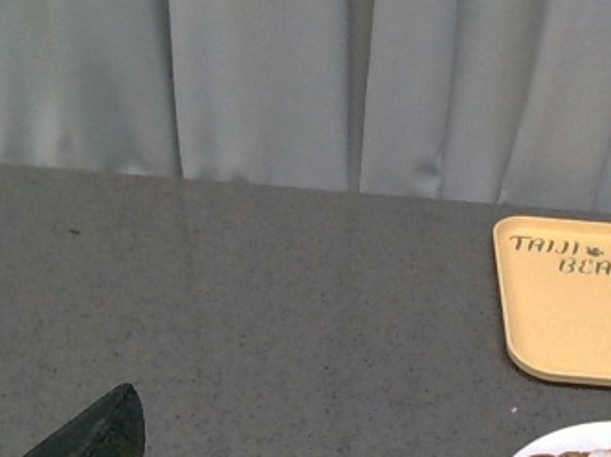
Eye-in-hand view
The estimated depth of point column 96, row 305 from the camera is 23.5 inches.
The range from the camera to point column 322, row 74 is 28.0 inches.
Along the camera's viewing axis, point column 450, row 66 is 26.8 inches out.
